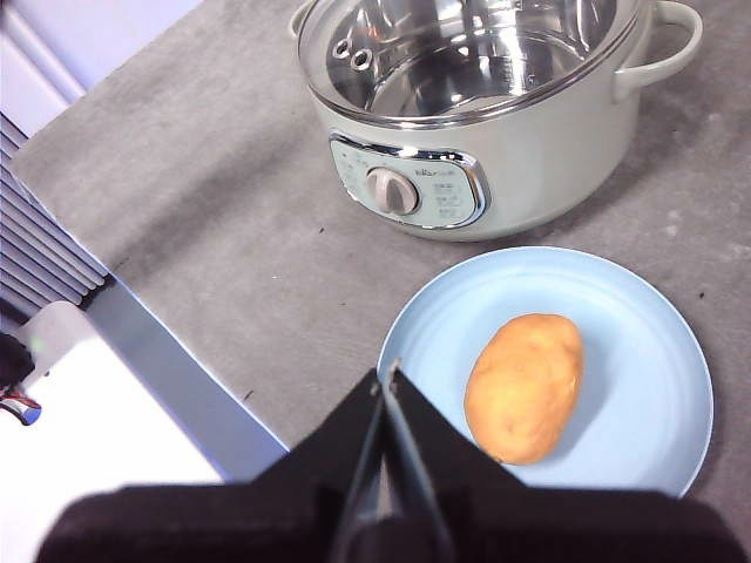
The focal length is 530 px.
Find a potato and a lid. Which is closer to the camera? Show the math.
Potato: pixel (525, 388), depth ~ 29.0 cm
Lid: pixel (458, 53), depth ~ 46.3 cm
Comparison: 29.0 < 46.3
Closer to the camera: potato
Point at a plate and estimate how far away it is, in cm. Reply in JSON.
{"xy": [657, 353], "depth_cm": 33.6}
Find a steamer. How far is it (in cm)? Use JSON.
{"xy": [552, 164], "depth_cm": 34.5}
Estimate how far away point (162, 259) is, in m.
0.511
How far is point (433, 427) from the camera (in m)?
0.098
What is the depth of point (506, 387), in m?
0.294
